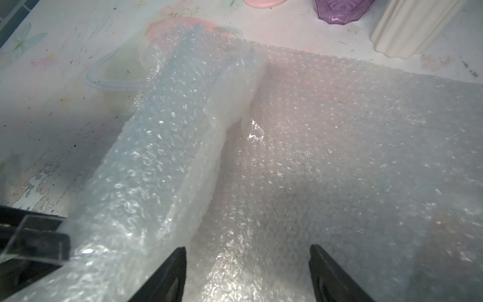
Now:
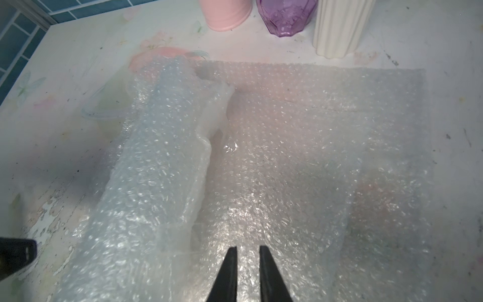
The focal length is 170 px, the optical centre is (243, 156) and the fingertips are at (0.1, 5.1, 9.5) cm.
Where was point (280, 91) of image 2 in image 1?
[328, 88]
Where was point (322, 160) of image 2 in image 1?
[381, 182]
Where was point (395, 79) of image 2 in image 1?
[477, 96]
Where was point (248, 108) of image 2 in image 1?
[289, 103]
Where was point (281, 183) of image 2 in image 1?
[326, 202]
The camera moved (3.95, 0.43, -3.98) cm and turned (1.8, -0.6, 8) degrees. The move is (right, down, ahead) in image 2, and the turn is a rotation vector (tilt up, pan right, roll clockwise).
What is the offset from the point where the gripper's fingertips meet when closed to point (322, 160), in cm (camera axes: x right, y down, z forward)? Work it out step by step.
Same point in image 1: (381, 182)
Lens distortion: small
With the camera's turn undone = (381, 182) rotated by (-1.8, 0.6, -8) degrees = (387, 168)
Parallax in x = 387 - 322 = 65 px
Pixels from centre = 387 - 243 = 144 px
Depth = (focal length * move right - pixels from centre * move ahead) / parallax = (170 * 3.95 - 144 * (-3.98)) / 65 = (671.5 - (-573.12)) / 65 = 1244.62 / 65 = 19.1 cm
Right of the camera = (x - centre x) * depth / focal length = (322 - 243) * 19.1 / 170 = 8.9 cm
Down from the camera = (y - centre y) * depth / focal length = (160 - 156) * 19.1 / 170 = 0.4 cm
Offset = (right, down, depth) - fingertips = (8.9, 0.4, 19.1) - (0.1, 5.1, 9.5) = (8.8, -4.7, 9.6) cm
Between the fingers? no
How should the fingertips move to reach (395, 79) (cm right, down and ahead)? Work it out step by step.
Same point in image 1: (477, 96)
Lens distortion: small
With the camera's turn undone = (477, 96) rotated by (-1.8, 0.6, -8) degrees = (469, 69)
Parallax in x = 469 - 395 = 74 px
Pixels from centre = 469 - 243 = 226 px
Depth = (focal length * move right - pixels from centre * move ahead) / parallax = (170 * 3.95 - 226 * (-3.98)) / 74 = (671.5 - (-899.48)) / 74 = 1570.98 / 74 = 21.2 cm
Right of the camera: about 19.0 cm
Down from the camera: about -9.0 cm
Offset = (right, down, depth) - fingertips = (19.0, -9.0, 21.2) - (0.1, 5.1, 9.5) = (18.9, -14.1, 11.7) cm
Between the fingers? no
